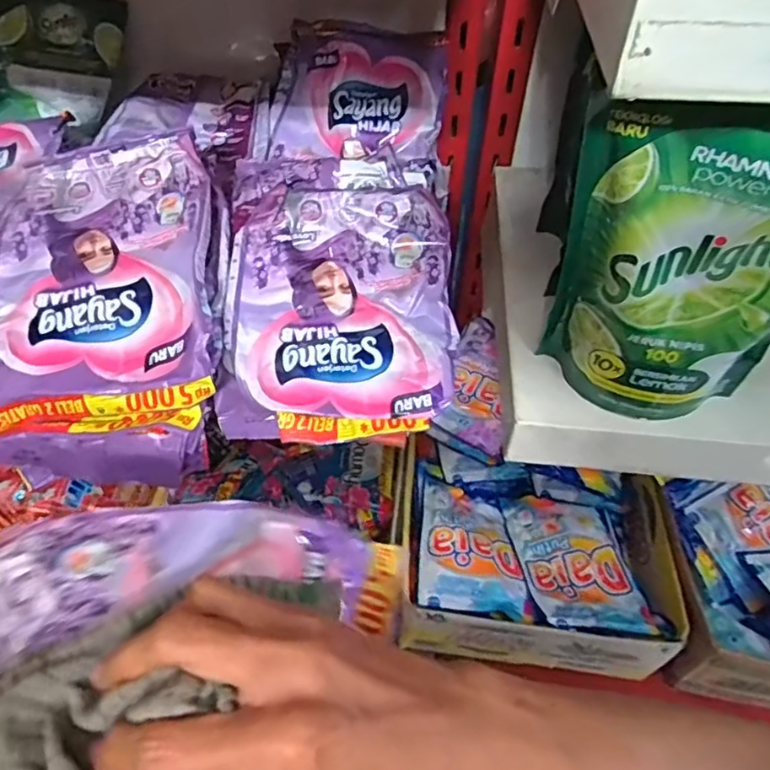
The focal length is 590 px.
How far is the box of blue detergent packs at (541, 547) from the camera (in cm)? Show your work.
Edges: (400, 619), (688, 617)
Actual span ≈ 28.1 cm
Apparent span = √((688 - 400)² + (619 - 617)²) = 288 px
Distance from the camera = focal length × actual span / apparent span = 590 × 28.1 / 288 = 57.6 cm
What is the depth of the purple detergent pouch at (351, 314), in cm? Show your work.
Edges: (334, 188), (334, 443)
Actual span ≈ 17.0 cm
Apparent span = 443 - 188 = 255 px
Distance from the camera = focal length × actual span / apparent span = 590 × 17.0 / 255 = 39.3 cm
